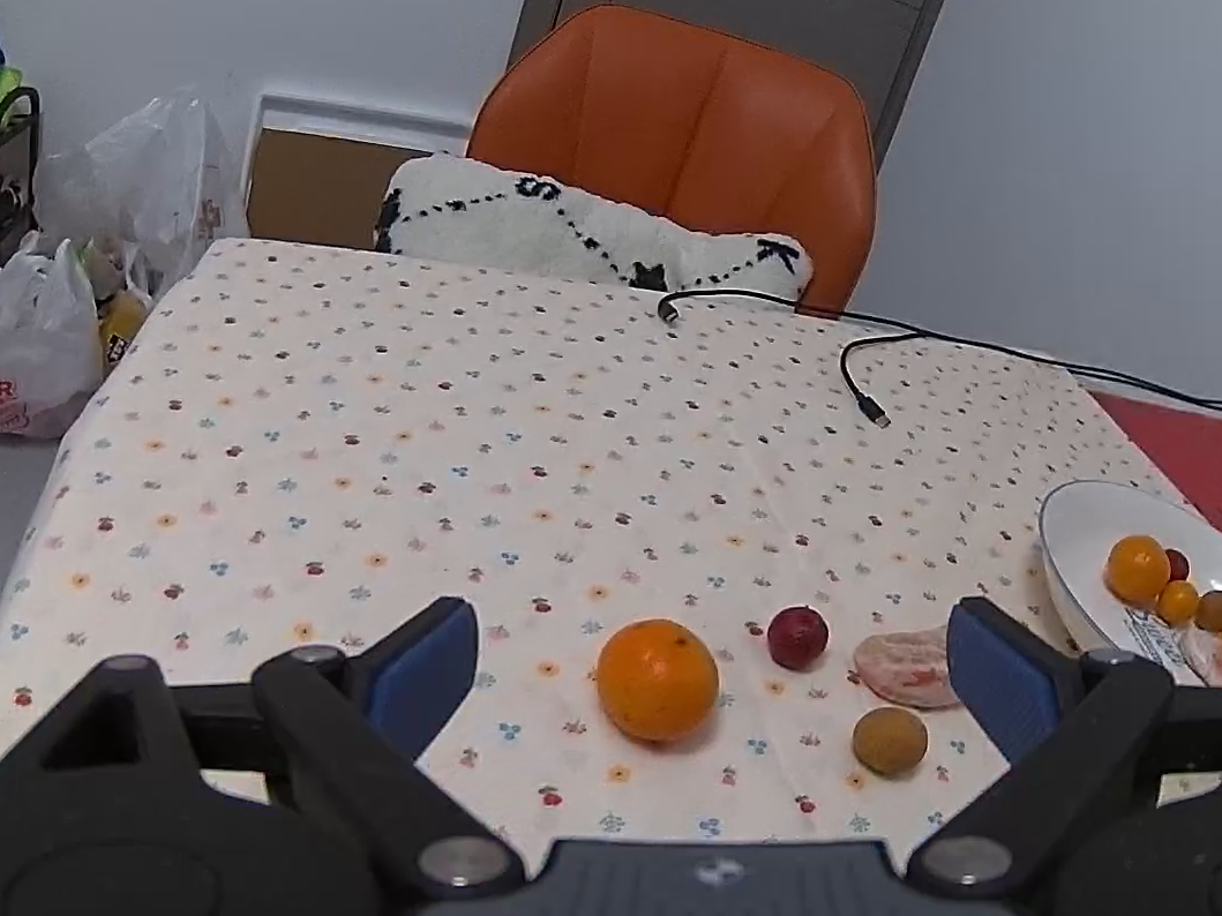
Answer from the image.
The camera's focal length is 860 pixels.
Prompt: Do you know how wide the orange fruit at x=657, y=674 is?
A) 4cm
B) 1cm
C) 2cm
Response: A)

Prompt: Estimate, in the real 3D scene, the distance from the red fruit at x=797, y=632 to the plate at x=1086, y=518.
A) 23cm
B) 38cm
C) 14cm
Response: A)

